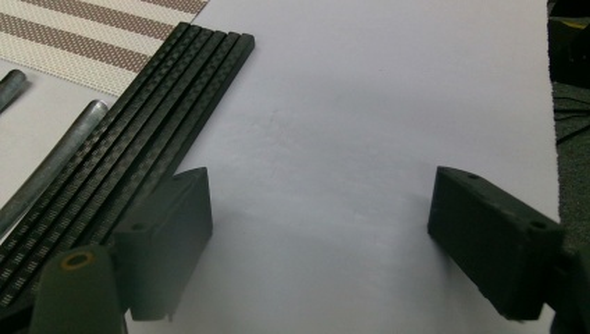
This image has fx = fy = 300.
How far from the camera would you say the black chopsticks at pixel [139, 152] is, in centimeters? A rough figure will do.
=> Somewhere near 11cm.
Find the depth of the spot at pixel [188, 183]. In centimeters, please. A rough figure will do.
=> Depth: 8cm.
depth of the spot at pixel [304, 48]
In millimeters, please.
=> Its depth is about 144mm.
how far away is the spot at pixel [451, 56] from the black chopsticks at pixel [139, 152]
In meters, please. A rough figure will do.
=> roughly 0.14m
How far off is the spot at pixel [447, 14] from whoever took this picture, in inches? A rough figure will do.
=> It's about 6in away.
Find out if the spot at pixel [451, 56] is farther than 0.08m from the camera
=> yes
